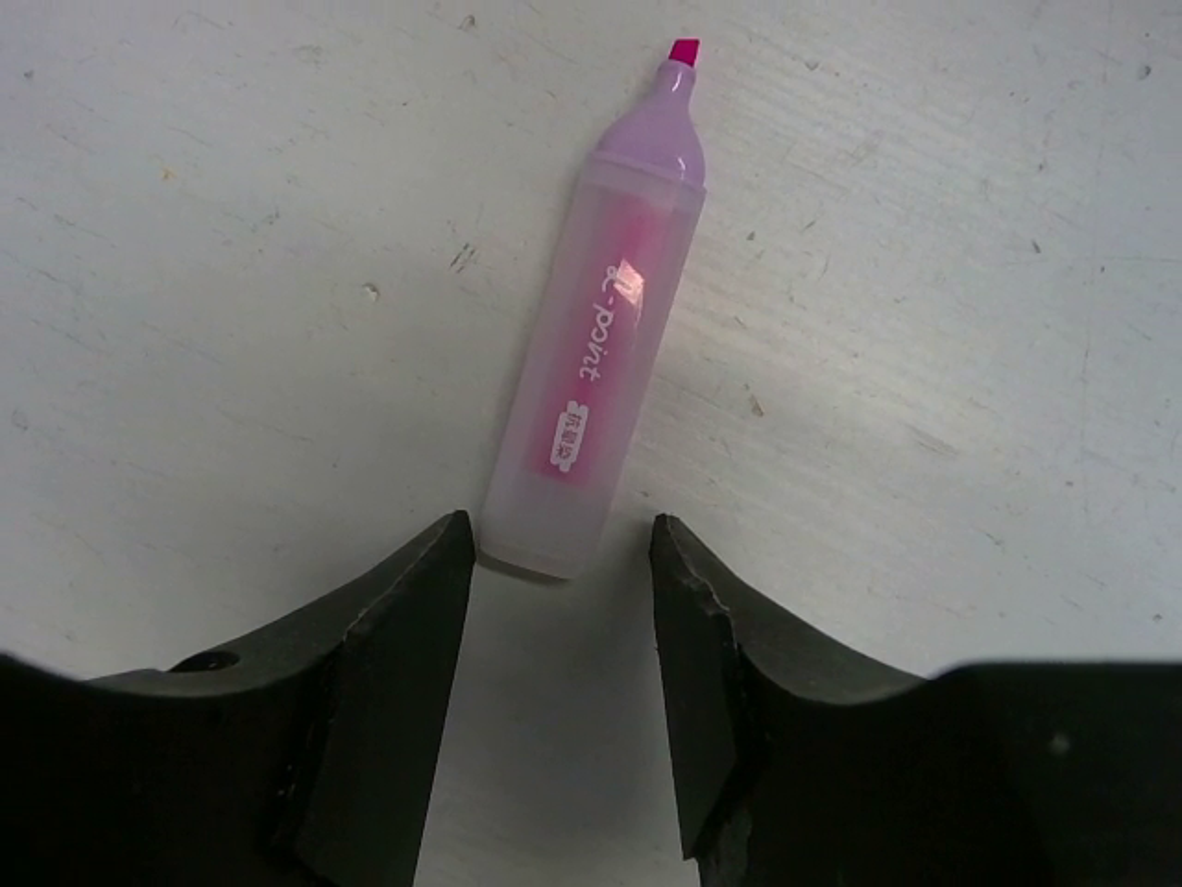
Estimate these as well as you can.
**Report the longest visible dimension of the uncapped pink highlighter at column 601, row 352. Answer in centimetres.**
10.7 cm

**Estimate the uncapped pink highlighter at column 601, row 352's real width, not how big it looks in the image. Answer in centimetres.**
2.4 cm

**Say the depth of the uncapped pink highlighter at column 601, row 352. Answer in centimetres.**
13.4 cm

